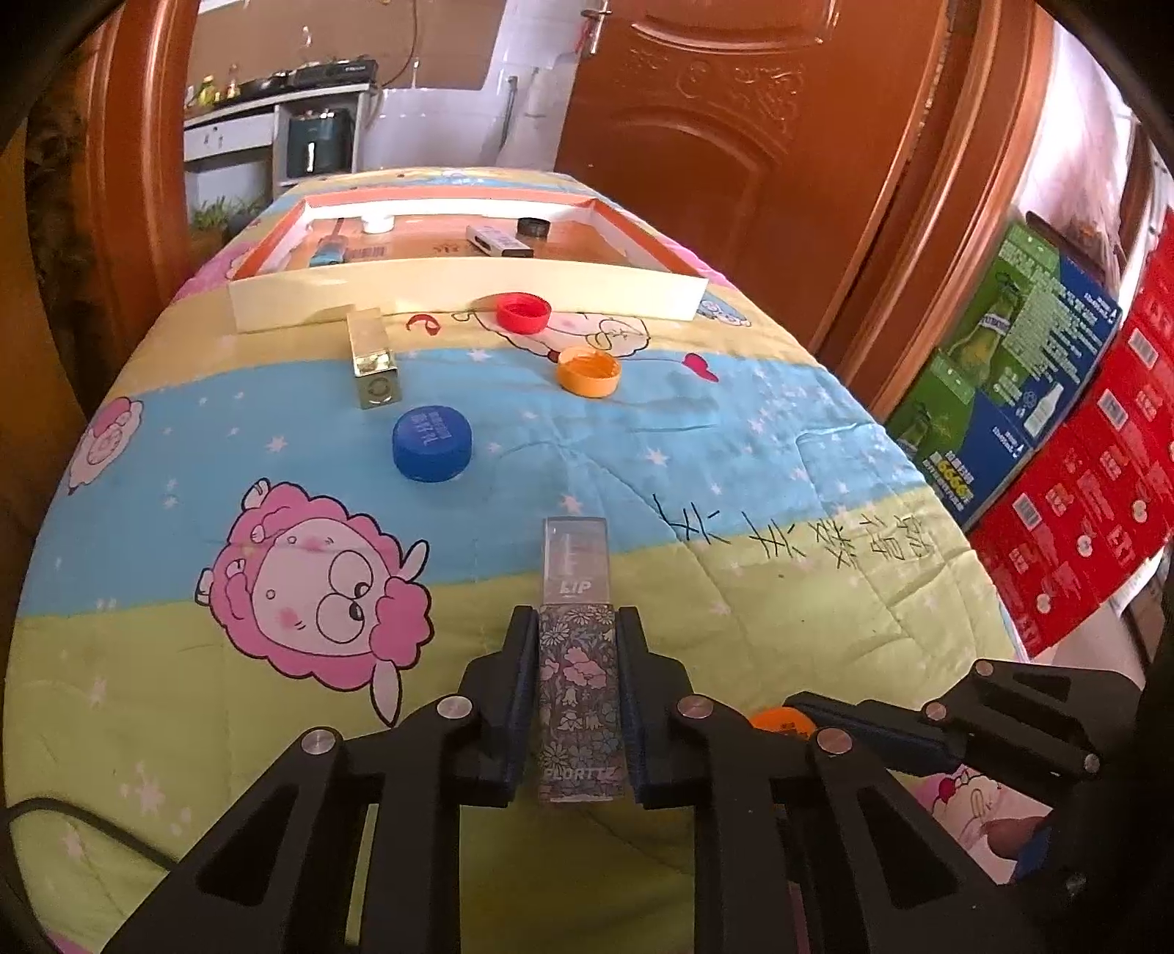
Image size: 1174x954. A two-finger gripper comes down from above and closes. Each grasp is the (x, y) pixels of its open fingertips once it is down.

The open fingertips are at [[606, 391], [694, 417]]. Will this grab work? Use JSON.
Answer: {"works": false, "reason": "finger_hits_object"}

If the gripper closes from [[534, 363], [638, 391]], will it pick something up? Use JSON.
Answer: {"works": true}

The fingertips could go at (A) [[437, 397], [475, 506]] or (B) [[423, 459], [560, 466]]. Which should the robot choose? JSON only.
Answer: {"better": "A", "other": "finger_hits_object"}

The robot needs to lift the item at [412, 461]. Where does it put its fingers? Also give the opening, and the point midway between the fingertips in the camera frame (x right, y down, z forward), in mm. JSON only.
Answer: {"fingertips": [[365, 451], [499, 445]], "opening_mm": 51, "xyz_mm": [-55, -20, 161]}

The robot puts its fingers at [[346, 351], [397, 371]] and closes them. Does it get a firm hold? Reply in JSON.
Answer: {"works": false, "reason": "too_narrow"}

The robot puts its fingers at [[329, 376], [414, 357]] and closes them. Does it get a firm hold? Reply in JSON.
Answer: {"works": true}

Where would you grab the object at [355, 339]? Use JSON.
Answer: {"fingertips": [[330, 367], [410, 352]]}

